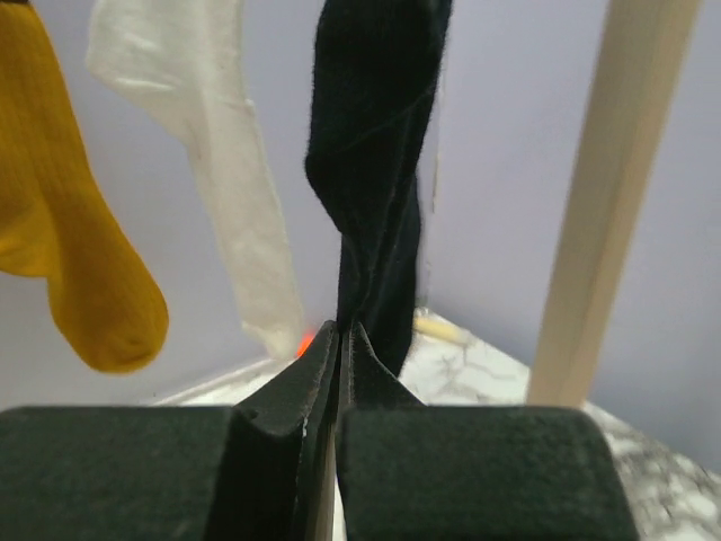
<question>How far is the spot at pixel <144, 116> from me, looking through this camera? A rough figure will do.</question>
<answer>37 cm</answer>
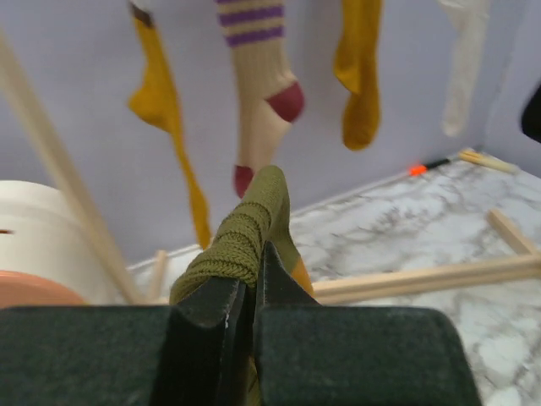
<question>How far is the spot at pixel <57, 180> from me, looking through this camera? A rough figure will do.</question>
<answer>33 cm</answer>
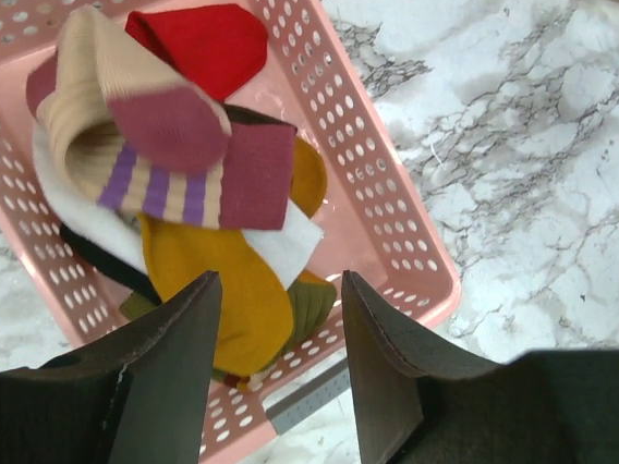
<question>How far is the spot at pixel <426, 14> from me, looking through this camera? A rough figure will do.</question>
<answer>37 cm</answer>
